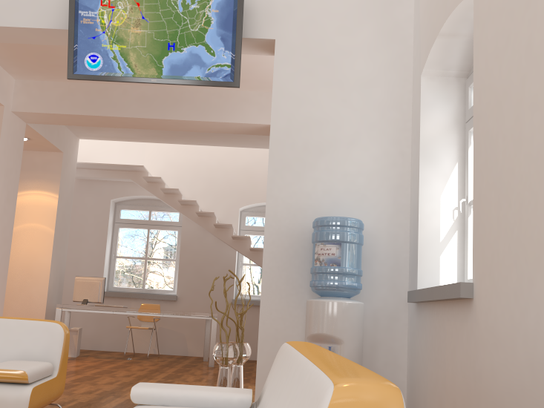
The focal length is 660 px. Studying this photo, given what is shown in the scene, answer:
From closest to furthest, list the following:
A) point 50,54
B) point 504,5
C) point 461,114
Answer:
point 504,5
point 461,114
point 50,54

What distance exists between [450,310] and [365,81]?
219 centimetres

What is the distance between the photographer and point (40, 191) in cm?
970

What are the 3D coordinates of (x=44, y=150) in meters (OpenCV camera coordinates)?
(-3.40, -0.80, 9.72)

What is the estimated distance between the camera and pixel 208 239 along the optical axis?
11.5 meters

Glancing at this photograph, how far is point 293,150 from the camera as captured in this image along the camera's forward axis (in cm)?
522

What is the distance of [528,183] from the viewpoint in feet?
9.05

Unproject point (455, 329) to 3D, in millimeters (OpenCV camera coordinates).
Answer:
(1027, 705, 3721)

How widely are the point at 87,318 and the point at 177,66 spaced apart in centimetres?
722

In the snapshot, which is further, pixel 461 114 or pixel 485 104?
pixel 461 114

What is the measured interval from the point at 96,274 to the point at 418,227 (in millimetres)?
7863

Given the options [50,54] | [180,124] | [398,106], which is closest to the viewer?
[398,106]

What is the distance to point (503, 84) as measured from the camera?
10.3 feet

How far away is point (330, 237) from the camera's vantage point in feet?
15.3

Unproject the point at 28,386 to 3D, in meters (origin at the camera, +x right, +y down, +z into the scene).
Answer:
(-1.22, 0.91, 3.26)

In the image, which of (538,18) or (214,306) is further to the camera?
(214,306)

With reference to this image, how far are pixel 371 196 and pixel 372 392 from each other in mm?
3965

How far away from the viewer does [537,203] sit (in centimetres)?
265

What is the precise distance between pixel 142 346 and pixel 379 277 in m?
7.12

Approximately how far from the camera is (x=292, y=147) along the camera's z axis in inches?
206

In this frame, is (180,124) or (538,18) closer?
(538,18)

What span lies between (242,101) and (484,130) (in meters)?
4.75

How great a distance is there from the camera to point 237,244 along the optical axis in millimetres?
10839
